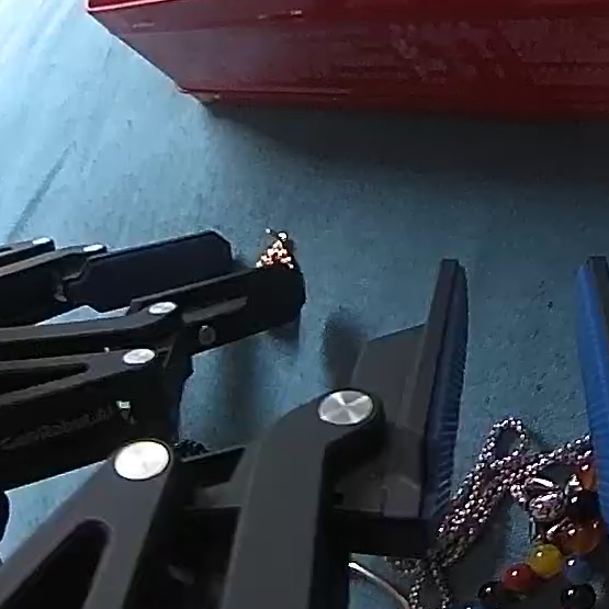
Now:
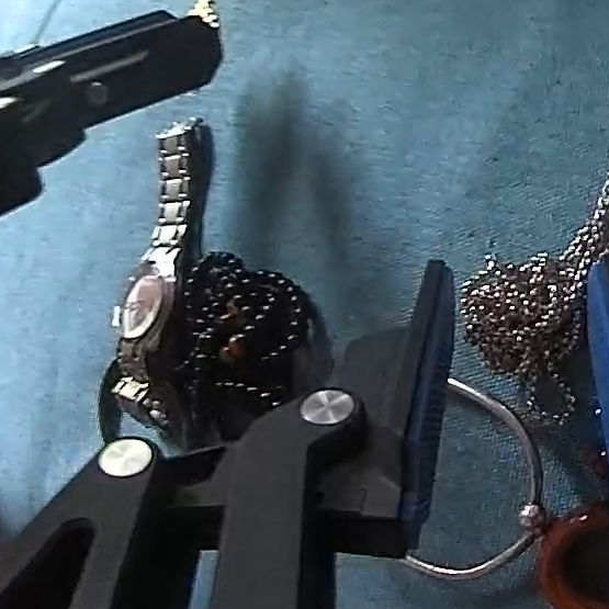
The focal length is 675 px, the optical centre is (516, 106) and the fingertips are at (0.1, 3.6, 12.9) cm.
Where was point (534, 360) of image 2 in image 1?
[423, 567]
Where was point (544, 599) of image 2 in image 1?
out of view
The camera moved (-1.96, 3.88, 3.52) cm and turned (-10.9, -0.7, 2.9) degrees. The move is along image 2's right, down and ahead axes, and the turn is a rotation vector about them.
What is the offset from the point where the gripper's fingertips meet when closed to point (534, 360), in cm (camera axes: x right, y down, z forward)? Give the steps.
In image 1: (423, 567)
Lens distortion: too large to triangulate
Depth by eye ≈ 12.5 cm
Right of the camera ≈ 0.4 cm
Down from the camera ≈ 4.9 cm
From the fingertips = (right, down, depth) - fingertips = (0.4, 4.9, 12.5) - (0.1, 3.6, 12.9) = (0.3, 1.3, -0.4) cm
Would closing now pinch that exact spot? maybe
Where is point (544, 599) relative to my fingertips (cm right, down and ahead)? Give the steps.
In image 1: out of view, so can't triangulate
Depth by eye ≈ 11.0 cm
Right of the camera ≈ 0.6 cm
Down from the camera ≈ 10.0 cm
From the fingertips = (right, down, depth) - fingertips = (0.6, 10.0, 11.0) - (0.1, 3.6, 12.9) = (0.5, 6.4, -1.9) cm
Would closing now pinch that exact spot? no
